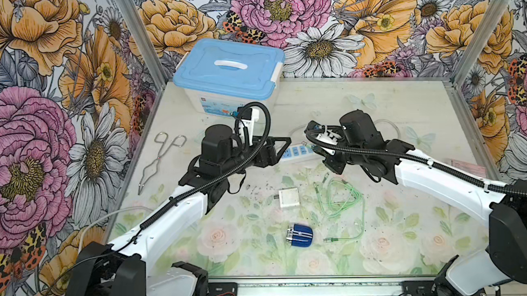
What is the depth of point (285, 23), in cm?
108.8
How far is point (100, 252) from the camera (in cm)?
42.9
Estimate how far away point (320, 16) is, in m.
1.067
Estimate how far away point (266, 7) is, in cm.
104.5
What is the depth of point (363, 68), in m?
1.251
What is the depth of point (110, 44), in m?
0.938
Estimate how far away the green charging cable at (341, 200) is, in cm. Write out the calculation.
Physical size ≈ 13.0 cm
Opposite edges: (319, 204), (363, 197)
Size in the image = √((363 - 319)² + (204 - 197)²) = 45 px
Focal length ≈ 310 px
Distance from the camera = focal length × physical size / size in the image = 310 × 13.0 / 45 = 89.6 cm
